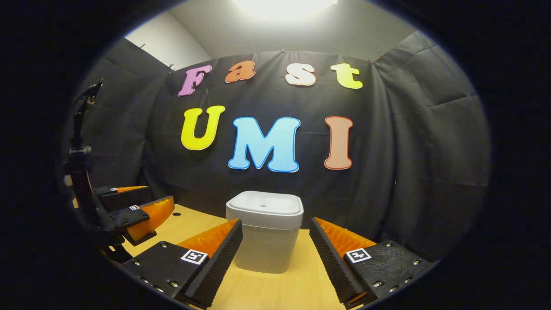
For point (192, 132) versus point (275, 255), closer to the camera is point (275, 255).
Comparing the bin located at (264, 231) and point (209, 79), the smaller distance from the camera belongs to the bin located at (264, 231).
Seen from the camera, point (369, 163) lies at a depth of 637 millimeters.
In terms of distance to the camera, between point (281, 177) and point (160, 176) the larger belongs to point (160, 176).
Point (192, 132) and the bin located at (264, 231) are 758 millimeters apart.
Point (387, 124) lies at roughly 616 millimeters from the camera.
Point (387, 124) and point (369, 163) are 286 millimeters apart.
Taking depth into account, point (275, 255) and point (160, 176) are 990 millimeters apart.
